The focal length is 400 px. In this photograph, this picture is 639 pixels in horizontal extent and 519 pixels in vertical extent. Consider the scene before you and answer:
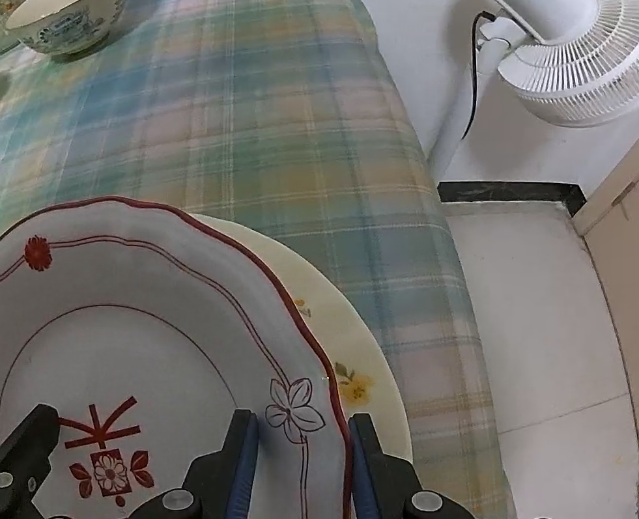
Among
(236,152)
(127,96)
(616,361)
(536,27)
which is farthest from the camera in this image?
(616,361)

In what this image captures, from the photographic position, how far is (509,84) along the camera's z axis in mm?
470

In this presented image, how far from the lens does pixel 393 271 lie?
0.642 feet

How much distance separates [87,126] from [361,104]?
0.20 m

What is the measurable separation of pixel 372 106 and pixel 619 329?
111.0cm

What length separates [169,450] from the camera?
0.12 meters

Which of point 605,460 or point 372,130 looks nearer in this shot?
point 372,130

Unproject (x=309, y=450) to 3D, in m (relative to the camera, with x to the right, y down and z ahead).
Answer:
(-0.002, 0.052, 0.102)

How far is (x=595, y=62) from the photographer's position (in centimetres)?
34.0

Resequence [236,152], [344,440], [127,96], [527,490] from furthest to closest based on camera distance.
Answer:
[527,490]
[127,96]
[236,152]
[344,440]

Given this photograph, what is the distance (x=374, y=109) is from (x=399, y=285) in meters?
0.12

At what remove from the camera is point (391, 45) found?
2.047 ft

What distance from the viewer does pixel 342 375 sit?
12.9 centimetres

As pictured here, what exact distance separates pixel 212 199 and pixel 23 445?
0.511 feet

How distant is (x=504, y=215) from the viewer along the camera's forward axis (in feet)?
3.60

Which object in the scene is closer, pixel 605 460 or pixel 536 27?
pixel 536 27

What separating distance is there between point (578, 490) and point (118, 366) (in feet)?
3.62

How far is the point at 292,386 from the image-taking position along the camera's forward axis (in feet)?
0.36

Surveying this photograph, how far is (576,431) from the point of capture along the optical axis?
817 mm

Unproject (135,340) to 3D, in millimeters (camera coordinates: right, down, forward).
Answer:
(-65, 27, 129)

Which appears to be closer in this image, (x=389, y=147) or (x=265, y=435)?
(x=265, y=435)

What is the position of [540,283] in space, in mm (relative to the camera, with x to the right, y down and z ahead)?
(619, 47, 1002)

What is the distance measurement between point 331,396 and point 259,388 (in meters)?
0.03
